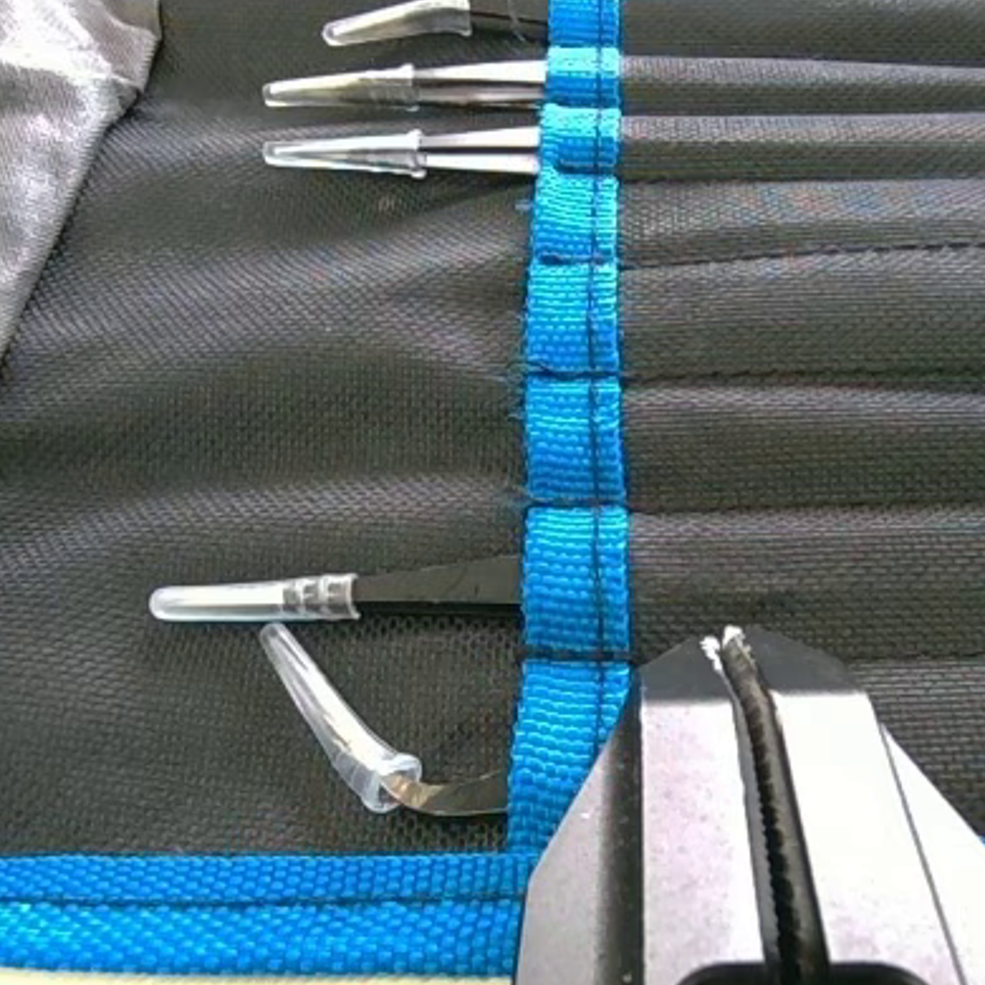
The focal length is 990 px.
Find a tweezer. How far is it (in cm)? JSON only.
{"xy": [496, 150], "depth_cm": 14.6}
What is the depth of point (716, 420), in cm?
11.5
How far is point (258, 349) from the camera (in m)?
0.125
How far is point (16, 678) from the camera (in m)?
0.106
